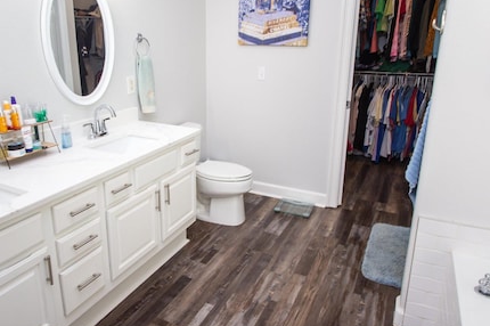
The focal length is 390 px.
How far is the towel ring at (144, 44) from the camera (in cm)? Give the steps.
Edge pixels: (142, 33), (142, 54)
Real span ≈ 15.0 cm
Span in the image = 54 − 33 = 21 px
Distance from the camera = focal length × real span ÷ span in the image = 390 × 15.0 ÷ 21 = 278.6 cm
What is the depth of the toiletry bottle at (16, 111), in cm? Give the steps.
Edge pixels: (14, 96), (18, 129)
Real span ≈ 16.2 cm
Span in the image = √((18 − 14)² + (129 − 96)²) = 33 px
Distance from the camera = focal length × real span ÷ span in the image = 390 × 16.2 ÷ 33 = 191.5 cm
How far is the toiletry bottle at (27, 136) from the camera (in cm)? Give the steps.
Edge pixels: (24, 124), (30, 150)
Real span ≈ 13.6 cm
Span in the image = √((30 − 24)² + (150 − 124)²) = 27 px
Distance from the camera = focal length × real span ÷ span in the image = 390 × 13.6 ÷ 27 = 196.4 cm
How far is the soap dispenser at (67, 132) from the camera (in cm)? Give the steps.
Edge pixels: (64, 116), (68, 148)
Real span ≈ 18.1 cm
Span in the image = √((68 − 64)² + (148 − 116)²) = 32 px
Distance from the camera = focal length × real span ÷ span in the image = 390 × 18.1 ÷ 32 = 220.6 cm
